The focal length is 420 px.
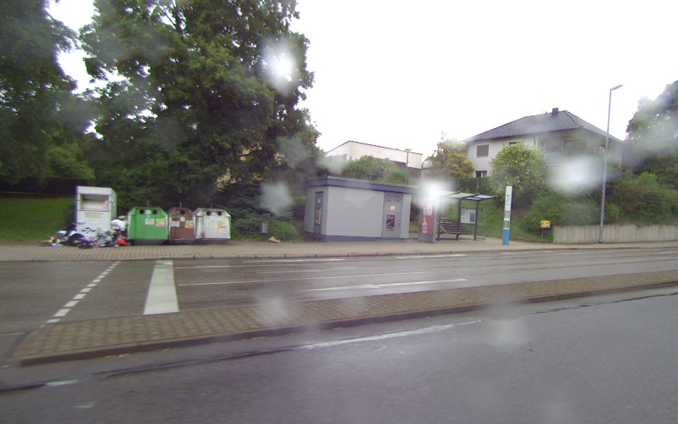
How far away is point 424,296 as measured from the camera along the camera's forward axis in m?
7.31

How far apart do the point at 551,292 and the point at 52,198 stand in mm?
33862

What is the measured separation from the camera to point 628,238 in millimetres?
29539

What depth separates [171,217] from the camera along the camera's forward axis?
709 inches

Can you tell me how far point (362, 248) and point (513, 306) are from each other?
40.9 ft

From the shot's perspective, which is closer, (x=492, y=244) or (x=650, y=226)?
(x=492, y=244)

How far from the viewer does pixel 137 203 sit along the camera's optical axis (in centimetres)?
2046

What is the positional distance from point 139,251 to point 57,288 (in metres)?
7.25

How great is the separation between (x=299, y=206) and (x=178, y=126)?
9496 mm

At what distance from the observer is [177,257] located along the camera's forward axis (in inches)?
595

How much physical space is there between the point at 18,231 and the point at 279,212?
11193 mm

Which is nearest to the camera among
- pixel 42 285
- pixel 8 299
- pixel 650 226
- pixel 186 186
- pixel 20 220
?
pixel 8 299

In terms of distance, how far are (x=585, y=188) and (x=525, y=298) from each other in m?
25.2

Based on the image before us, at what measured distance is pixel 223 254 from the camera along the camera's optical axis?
15912 mm

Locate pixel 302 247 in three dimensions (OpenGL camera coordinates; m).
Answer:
(-1.60, -1.51, -18.51)

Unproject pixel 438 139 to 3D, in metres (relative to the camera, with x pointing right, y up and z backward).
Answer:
(11.36, 7.89, -47.22)

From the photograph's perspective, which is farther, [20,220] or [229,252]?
[20,220]

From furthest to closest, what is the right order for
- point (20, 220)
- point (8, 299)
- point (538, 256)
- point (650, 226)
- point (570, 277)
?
point (650, 226)
point (20, 220)
point (538, 256)
point (570, 277)
point (8, 299)

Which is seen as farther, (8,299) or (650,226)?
(650,226)

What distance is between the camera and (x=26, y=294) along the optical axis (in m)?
7.78

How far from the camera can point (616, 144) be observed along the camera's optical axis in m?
43.9

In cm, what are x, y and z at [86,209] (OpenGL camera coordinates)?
(-1000, 8, -1720)

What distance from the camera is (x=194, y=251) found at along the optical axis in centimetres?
1590
